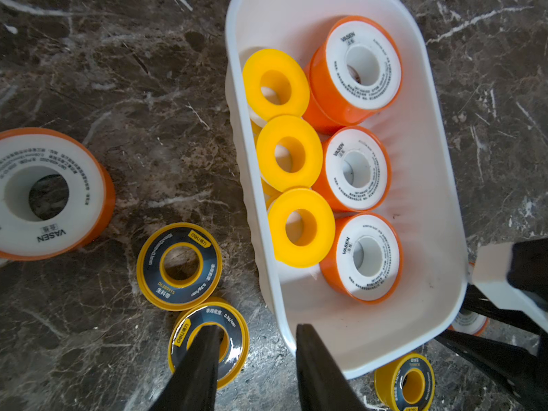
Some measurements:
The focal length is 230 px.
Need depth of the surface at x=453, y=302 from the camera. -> 18.3cm
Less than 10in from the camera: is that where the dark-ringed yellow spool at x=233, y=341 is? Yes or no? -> Yes
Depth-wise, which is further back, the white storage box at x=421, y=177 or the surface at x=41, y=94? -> The white storage box at x=421, y=177
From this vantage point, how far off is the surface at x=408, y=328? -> 17.5cm
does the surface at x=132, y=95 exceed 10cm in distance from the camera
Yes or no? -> Yes
